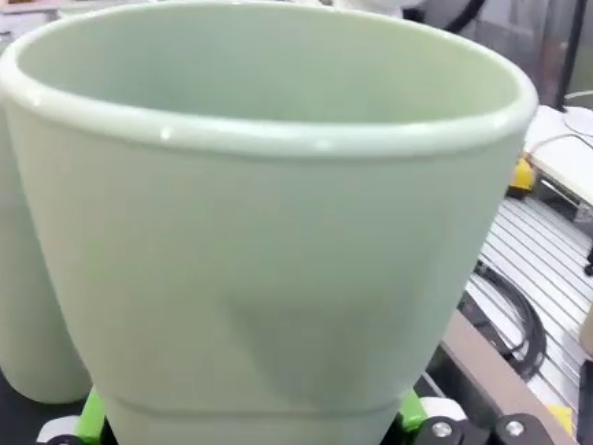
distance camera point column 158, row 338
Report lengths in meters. 0.060
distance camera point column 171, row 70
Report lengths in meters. 0.101
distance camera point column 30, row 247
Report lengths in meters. 0.156
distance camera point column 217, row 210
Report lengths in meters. 0.049
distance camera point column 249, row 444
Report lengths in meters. 0.075
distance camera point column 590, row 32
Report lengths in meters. 2.350
